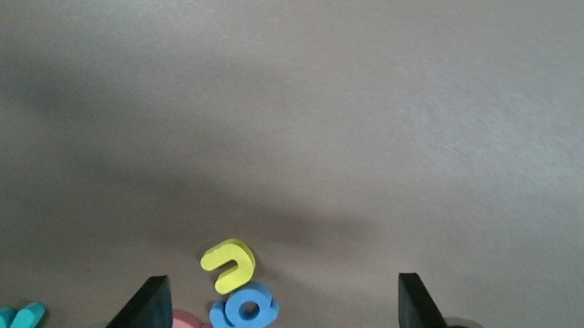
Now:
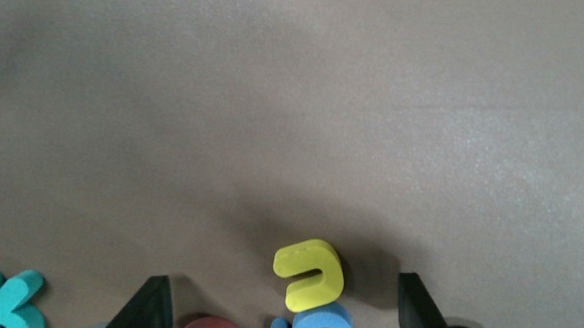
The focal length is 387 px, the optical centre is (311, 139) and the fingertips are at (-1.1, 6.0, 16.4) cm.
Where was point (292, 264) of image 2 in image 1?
[213, 260]
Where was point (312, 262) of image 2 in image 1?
[227, 256]
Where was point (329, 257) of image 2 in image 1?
[238, 249]
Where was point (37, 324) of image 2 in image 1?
out of view
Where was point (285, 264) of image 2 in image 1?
[209, 261]
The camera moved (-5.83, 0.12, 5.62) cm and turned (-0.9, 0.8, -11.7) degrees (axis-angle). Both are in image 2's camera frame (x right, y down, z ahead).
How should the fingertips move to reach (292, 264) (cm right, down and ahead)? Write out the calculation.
Same point in image 1: (213, 260)
Lens distortion: small
Corrected for the turn = (213, 260) rotated by (0.9, -0.8, 11.7) degrees = (186, 231)
Disparity in x = 186 - 292 = -106 px
Pixels from centre = 186 - 311 = -125 px
Depth = (focal length · move right - pixels from centre · move ahead) / disparity = (387 · (-5.83) - (-125) · 5.62) / (-106) = (-2256.21 - (-702.5)) / (-106) = -1553.71 / (-106) = 14.7 cm
Right of the camera = (x - centre x) · depth / focal length = (292 - 311) · 14.7 / 387 = -0.7 cm
Down from the camera = (y - centre y) · depth / focal length = (264 - 139) · 14.7 / 387 = 4.7 cm
Offset = (right, down, depth) - fingertips = (-0.7, 4.7, 14.7) - (-1.1, 6.0, 16.4) = (0.4, -1.3, -1.7) cm
Between the fingers? maybe
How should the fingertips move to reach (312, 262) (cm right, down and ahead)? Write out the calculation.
Same point in image 1: (227, 256)
Lens distortion: small
Corrected for the turn = (227, 256) rotated by (0.9, -0.8, 11.7) degrees = (200, 230)
Disparity in x = 200 - 312 = -112 px
Pixels from centre = 200 - 311 = -111 px
Depth = (focal length · move right - pixels from centre · move ahead) / disparity = (387 · (-5.83) - (-111) · 5.62) / (-112) = (-2256.21 - (-623.82)) / (-112) = -1632.39 / (-112) = 14.6 cm
Right of the camera = (x - centre x) · depth / focal length = (312 - 311) · 14.6 / 387 = 0.0 cm
Down from the camera = (y - centre y) · depth / focal length = (262 - 139) · 14.6 / 387 = 4.6 cm
Offset = (right, down, depth) - fingertips = (0.0, 4.6, 14.6) - (-1.1, 6.0, 16.4) = (1.1, -1.4, -1.8) cm
Between the fingers? maybe
